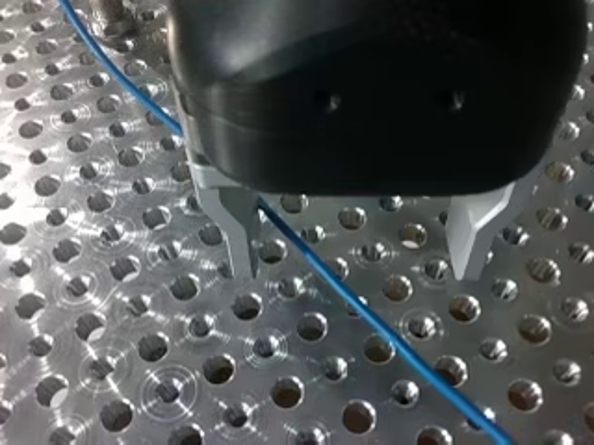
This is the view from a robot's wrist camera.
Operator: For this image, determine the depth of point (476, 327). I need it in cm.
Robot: Around 16.0 cm
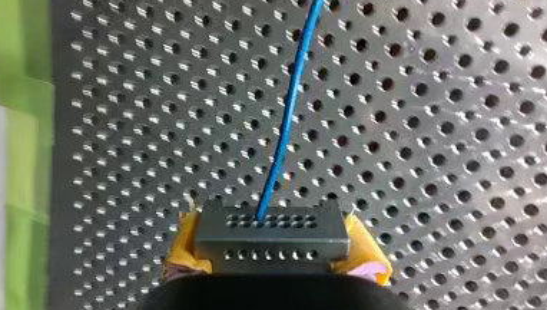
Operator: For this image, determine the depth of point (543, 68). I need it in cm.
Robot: Around 24.9 cm
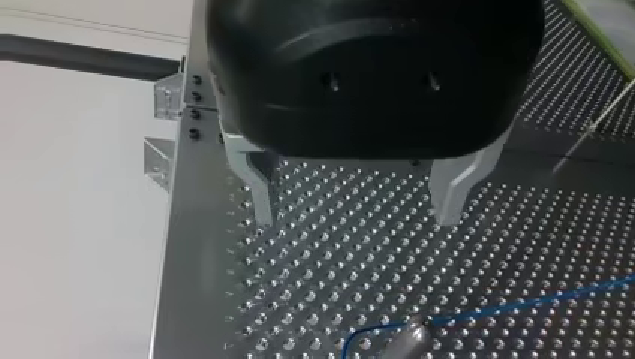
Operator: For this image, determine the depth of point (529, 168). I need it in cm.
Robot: Around 57.1 cm
